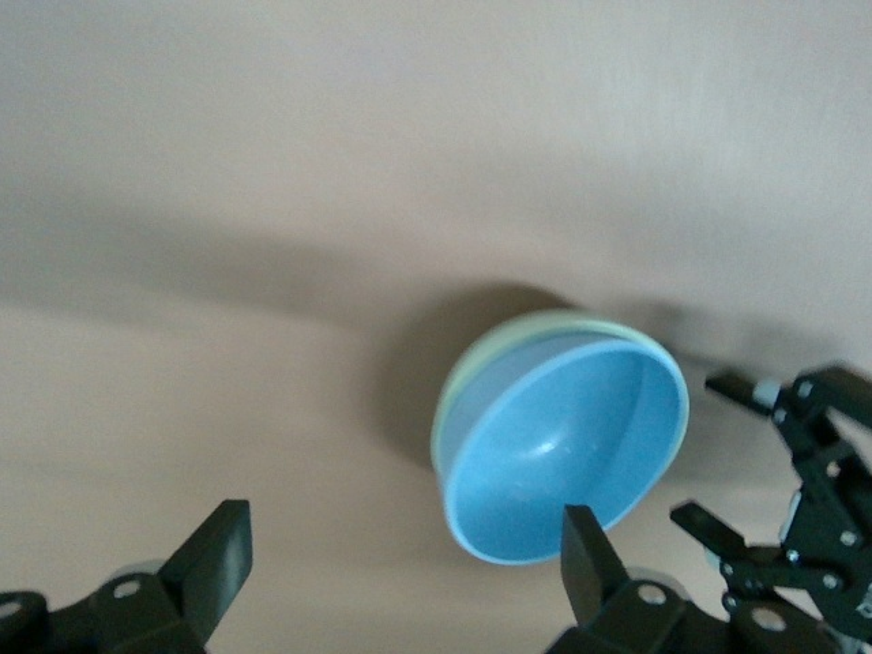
Before the grasp: does the blue bowl near (x=566, y=458) fit within a 210mm grip aperture? (yes/no)
Answer:
yes
which is deeper the blue bowl near (x=566, y=458) or the green bowl near (x=541, y=323)
Answer:
Of the two, the blue bowl near (x=566, y=458) and the green bowl near (x=541, y=323), the farther is the blue bowl.
